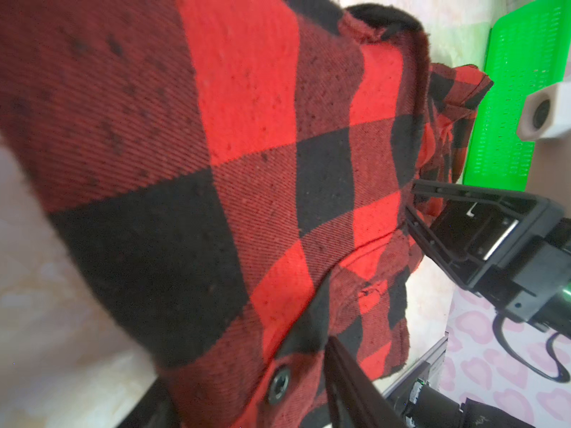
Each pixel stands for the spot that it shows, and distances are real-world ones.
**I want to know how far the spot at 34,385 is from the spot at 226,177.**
About 0.097 metres.

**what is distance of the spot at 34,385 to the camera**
About 0.074 metres.

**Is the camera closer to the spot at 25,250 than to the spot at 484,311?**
Yes.

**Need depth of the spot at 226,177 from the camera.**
About 0.060 metres.

